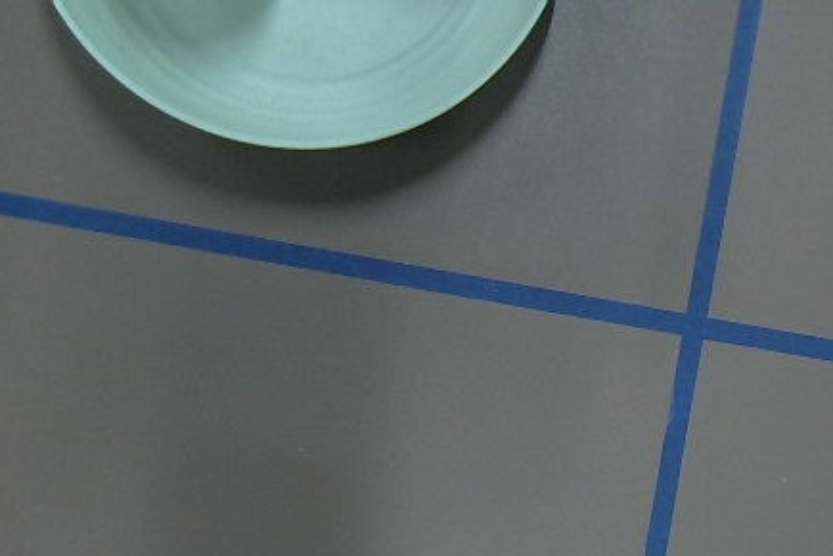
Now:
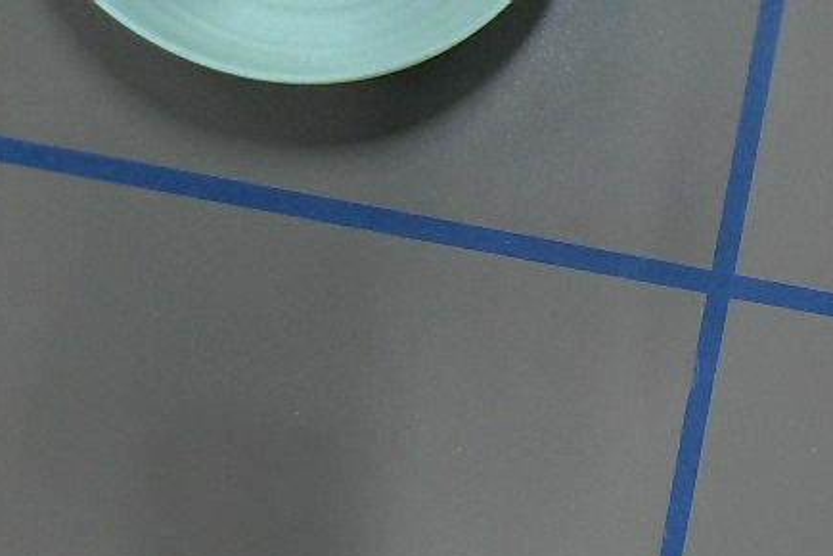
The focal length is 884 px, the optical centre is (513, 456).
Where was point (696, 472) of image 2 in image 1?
[673, 502]
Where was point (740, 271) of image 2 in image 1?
[712, 314]
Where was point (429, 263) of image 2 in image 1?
[423, 310]
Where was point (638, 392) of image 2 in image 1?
[619, 427]
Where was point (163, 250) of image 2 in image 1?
[176, 300]
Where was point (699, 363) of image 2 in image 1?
[676, 400]
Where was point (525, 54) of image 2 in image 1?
[510, 115]
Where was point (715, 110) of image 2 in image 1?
[688, 164]
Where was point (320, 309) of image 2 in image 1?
[321, 353]
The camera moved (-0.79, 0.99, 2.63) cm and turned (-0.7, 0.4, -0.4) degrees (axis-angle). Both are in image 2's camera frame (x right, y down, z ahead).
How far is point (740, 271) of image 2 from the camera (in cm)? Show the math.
Same point in image 1: (712, 314)
Lens distortion: small
With the camera's turn undone = (712, 314) rotated by (0.7, -0.4, 0.4) degrees = (707, 305)
Parallax in y = 305 − 271 = 34 px
Pixels from centre = 305 − 456 = -151 px
Depth = (focal length × move down − pixels from centre × move ahead) ÷ parallax = (884 × 0.99 − (-151) × 2.63) ÷ 34 = (875.16 − (-397.13)) ÷ 34 = 1272.29 ÷ 34 = 37.4 cm
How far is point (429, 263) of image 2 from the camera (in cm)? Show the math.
Same point in image 1: (423, 310)
Lens distortion: small
With the camera's turn undone = (423, 310) rotated by (0.7, -0.4, 0.4) degrees = (418, 298)
Parallax in y = 298 − 263 = 35 px
Pixels from centre = 298 − 456 = -158 px
Depth = (focal length × move down − pixels from centre × move ahead) ÷ parallax = (884 × 0.99 − (-158) × 2.63) ÷ 35 = (875.16 − (-415.54)) ÷ 35 = 1290.7 ÷ 35 = 36.9 cm
